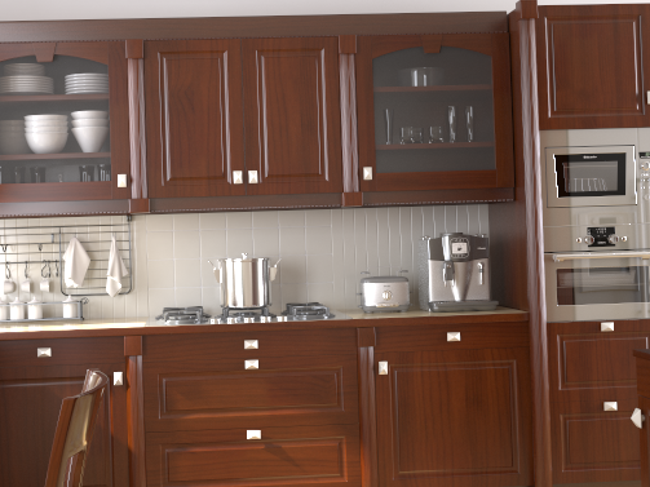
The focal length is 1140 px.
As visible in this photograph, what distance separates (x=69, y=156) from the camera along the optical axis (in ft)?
14.7

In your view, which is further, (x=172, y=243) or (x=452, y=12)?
(x=172, y=243)

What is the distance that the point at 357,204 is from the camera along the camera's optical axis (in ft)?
14.9

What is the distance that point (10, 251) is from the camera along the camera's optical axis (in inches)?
193

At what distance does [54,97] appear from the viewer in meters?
4.47

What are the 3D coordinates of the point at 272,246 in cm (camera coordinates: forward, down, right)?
(503, 1, -23)

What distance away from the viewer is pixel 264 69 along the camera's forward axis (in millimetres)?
4561

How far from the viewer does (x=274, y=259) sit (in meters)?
5.03

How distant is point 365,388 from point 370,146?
3.16 feet

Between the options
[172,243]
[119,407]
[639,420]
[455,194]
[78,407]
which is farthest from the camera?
[172,243]

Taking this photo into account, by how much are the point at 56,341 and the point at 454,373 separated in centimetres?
155

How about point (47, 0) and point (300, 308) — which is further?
point (47, 0)

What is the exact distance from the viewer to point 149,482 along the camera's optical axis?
4393 millimetres

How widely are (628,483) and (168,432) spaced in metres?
1.83

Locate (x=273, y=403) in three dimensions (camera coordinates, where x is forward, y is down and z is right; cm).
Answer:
(444, 62, -20)

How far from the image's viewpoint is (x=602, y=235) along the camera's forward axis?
181 inches

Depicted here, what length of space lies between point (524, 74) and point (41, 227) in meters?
2.12

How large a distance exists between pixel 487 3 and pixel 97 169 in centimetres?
192

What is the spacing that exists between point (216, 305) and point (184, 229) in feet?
1.19

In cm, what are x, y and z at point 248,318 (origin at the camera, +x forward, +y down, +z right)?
(445, 29, -30)

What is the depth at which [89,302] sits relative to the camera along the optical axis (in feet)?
16.2

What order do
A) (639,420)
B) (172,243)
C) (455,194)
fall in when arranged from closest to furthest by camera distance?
(639,420) → (455,194) → (172,243)

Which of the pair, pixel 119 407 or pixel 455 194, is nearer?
pixel 119 407
